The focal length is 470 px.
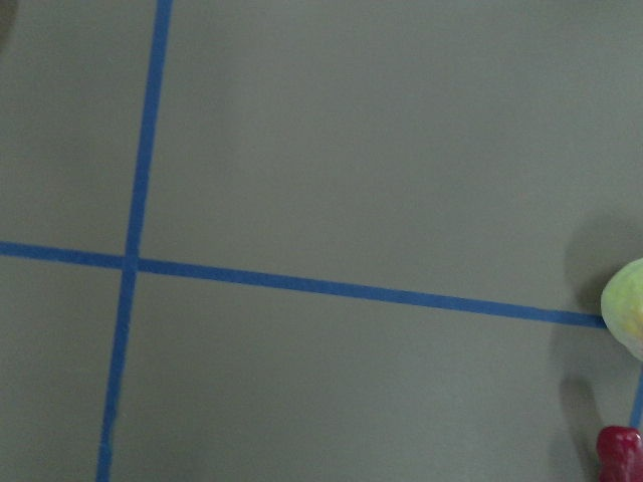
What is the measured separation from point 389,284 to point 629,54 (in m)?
0.225

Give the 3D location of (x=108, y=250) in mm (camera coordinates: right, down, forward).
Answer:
(-141, 5, 307)

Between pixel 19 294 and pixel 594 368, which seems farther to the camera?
pixel 594 368

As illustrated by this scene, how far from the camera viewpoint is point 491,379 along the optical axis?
13.18 inches

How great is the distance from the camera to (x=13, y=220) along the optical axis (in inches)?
11.86

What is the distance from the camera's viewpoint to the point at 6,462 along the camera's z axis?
1.048 ft

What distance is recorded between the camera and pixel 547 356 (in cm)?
33.5

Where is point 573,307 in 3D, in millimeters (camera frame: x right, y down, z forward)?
(179, 46, 332)

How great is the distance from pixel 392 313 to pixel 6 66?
0.970ft

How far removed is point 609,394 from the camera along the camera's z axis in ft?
1.118

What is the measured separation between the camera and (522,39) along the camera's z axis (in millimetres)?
308

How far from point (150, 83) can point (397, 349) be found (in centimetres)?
24.2

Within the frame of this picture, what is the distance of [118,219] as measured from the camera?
1.001 ft

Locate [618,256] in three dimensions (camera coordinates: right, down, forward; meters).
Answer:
(0.210, 0.010, 0.328)

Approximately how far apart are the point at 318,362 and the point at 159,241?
0.136m

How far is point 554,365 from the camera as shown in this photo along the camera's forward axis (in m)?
0.336

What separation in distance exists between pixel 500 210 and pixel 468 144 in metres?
0.051

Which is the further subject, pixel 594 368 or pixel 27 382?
pixel 594 368

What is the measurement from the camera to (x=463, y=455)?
340 millimetres

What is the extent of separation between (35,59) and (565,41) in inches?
13.47
